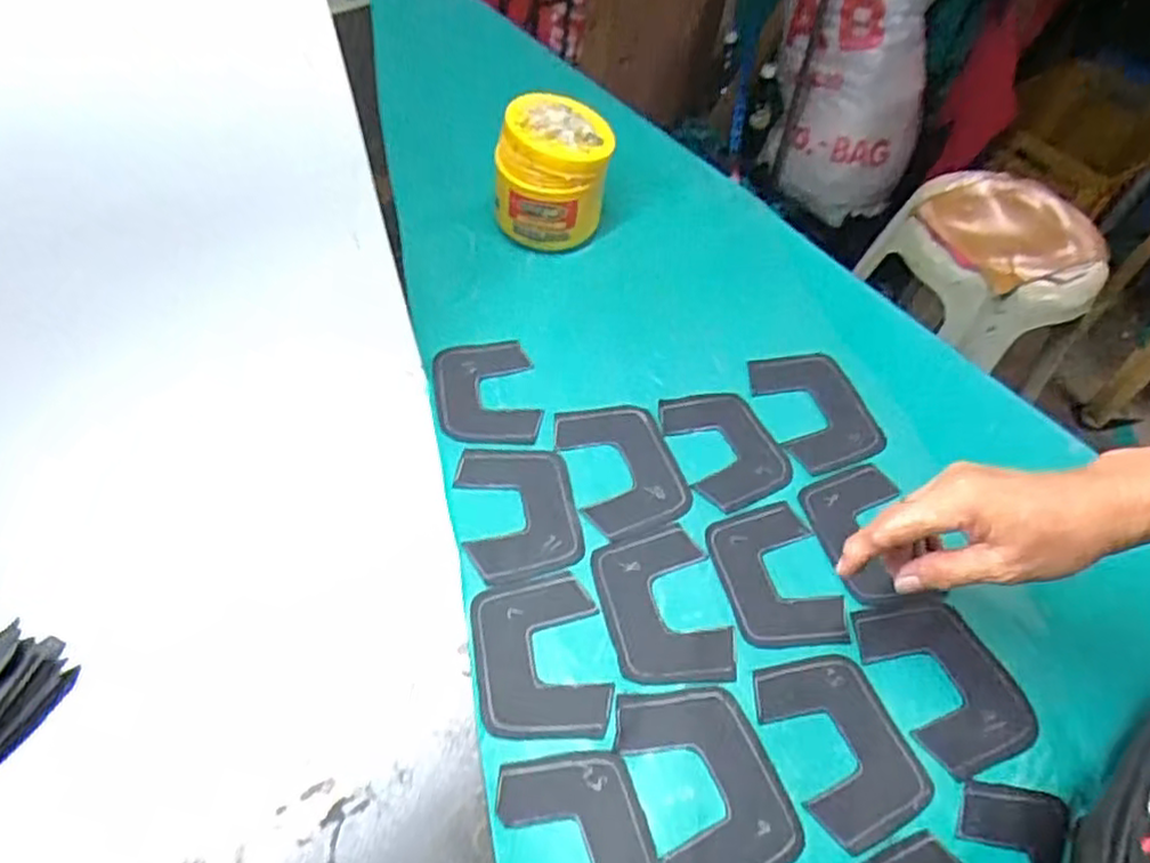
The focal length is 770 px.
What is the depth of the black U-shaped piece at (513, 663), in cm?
46.6
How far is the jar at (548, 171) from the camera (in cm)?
66.7
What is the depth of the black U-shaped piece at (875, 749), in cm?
45.4
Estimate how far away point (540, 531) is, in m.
0.526
